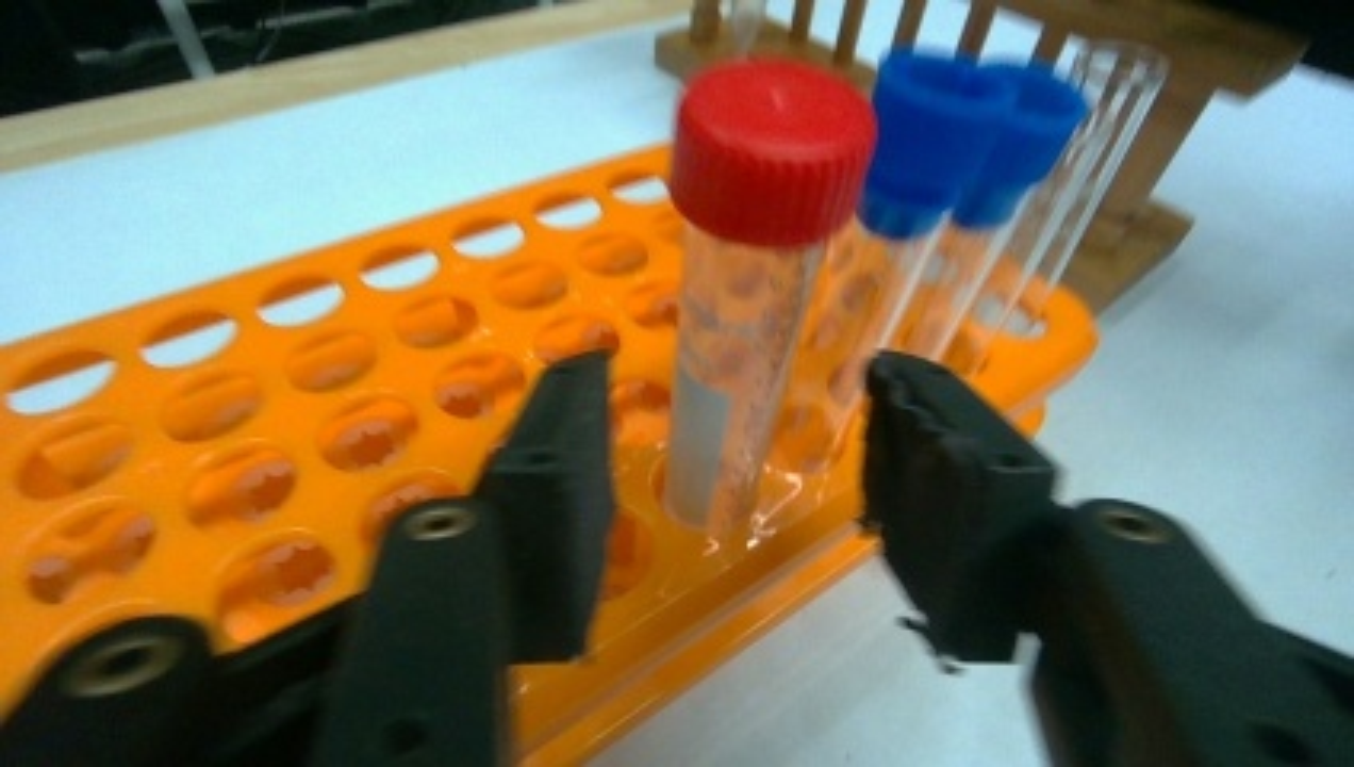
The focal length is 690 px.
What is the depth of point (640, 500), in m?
0.120
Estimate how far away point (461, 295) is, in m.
0.154
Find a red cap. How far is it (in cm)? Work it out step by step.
Pixel: (774, 145)
Edges: (674, 142), (868, 164)
Apparent size = sqrt((868 - 674)**2 + (164 - 142)**2) = 195 px
Physical size ~ 1.9 cm
Depth = focal length * physical size / apparent size = 690 * 1.9 / 195 = 6.7 cm
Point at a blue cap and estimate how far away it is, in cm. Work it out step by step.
Pixel: (1045, 116)
Edges: (1011, 214), (1038, 66)
Apparent size = sqrt((1038 - 1011)**2 + (214 - 66)**2) = 150 px
Physical size ~ 1.9 cm
Depth = focal length * physical size / apparent size = 690 * 1.9 / 150 = 8.7 cm
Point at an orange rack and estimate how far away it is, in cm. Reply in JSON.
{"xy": [231, 420], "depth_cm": 13.2}
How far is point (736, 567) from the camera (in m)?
0.113
